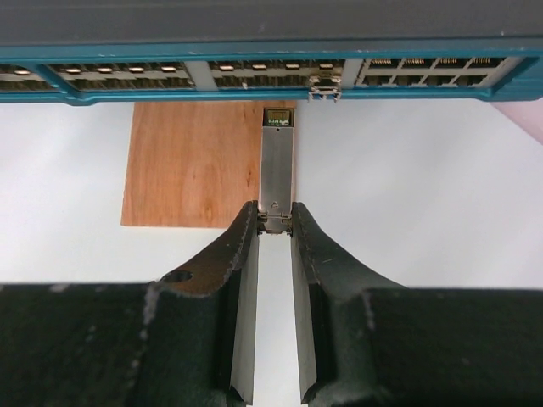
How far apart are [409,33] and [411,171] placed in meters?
0.33

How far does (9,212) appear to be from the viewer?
433mm

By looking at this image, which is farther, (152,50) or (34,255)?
(34,255)

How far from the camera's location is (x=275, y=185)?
5.38 inches

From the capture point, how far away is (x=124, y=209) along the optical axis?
16.76 inches

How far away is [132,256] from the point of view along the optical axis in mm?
414

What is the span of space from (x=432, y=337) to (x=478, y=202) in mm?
453

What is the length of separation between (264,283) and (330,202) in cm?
13.0

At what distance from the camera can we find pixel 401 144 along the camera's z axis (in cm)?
43.6

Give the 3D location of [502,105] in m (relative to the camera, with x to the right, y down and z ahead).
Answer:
(0.297, -0.129, 0.428)

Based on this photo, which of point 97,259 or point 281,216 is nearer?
point 281,216

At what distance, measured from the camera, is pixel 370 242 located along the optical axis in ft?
1.34

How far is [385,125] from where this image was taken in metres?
0.44

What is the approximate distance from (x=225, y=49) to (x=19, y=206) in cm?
44.9

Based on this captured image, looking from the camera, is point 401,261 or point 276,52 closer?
point 276,52

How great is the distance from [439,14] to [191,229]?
1.163 ft

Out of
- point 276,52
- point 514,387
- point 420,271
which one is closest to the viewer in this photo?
point 514,387

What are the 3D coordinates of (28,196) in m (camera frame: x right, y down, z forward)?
(-0.329, -0.011, 0.437)

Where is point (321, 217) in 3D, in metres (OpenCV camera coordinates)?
(0.058, 0.016, 0.417)

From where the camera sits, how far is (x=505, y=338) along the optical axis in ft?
0.10

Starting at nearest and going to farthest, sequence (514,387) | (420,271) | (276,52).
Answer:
(514,387) < (276,52) < (420,271)

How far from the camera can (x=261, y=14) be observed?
0.12 m

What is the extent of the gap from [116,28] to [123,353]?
13.4 centimetres
